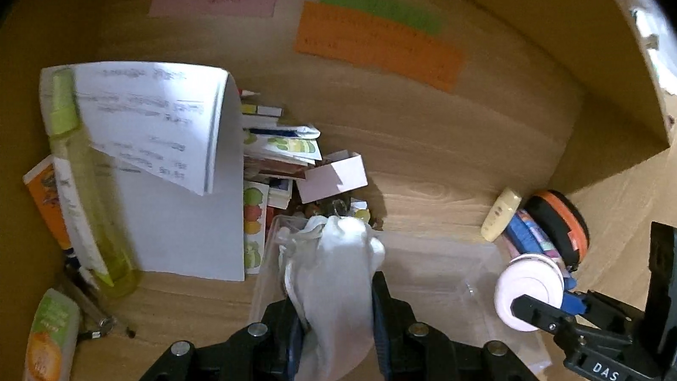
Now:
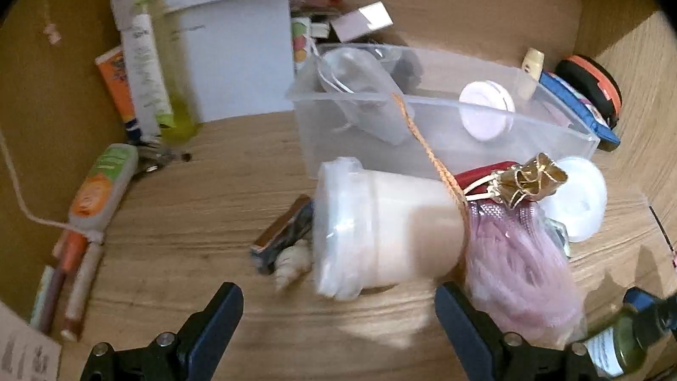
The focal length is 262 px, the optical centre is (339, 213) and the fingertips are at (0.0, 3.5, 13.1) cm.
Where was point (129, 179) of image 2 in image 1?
[75, 341]
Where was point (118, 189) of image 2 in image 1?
[67, 355]
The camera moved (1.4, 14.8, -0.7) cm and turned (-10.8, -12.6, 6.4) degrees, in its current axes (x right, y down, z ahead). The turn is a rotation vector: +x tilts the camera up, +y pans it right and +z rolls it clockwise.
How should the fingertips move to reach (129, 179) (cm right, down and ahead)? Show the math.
Match in image 1: (75, 341)
Lens distortion: too large to triangulate
Depth ≈ 19.9 cm
Right of the camera ≈ -21.2 cm
Down from the camera ≈ -3.4 cm
From the fingertips = (right, down, depth) − fingertips = (-21.2, -3.4, 19.9) − (0.0, 3.5, 13.1) = (-21.2, -6.9, 6.8) cm
Between the fingers? no
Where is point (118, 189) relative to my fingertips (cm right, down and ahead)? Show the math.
Match in image 1: (67, 355)
Lens distortion: too large to triangulate
Depth ≈ 17.9 cm
Right of the camera ≈ -20.8 cm
Down from the camera ≈ -2.2 cm
From the fingertips = (right, down, depth) − fingertips = (-20.8, -2.2, 17.9) − (0.0, 3.5, 13.1) = (-20.8, -5.7, 4.8) cm
Between the fingers? no
